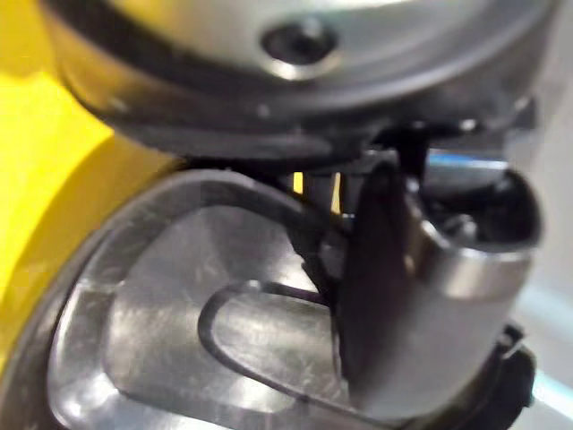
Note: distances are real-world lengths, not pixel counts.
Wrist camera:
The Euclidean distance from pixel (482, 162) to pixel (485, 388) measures 7.5 in.
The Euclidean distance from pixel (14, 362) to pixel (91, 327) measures 0.8 in.
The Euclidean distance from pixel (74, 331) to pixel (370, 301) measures 3.6 in.
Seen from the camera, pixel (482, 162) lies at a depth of 1.9 in.
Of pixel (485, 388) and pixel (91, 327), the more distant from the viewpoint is pixel (485, 388).
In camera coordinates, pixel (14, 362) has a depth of 2.8 in.
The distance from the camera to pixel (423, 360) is 2.1 in.
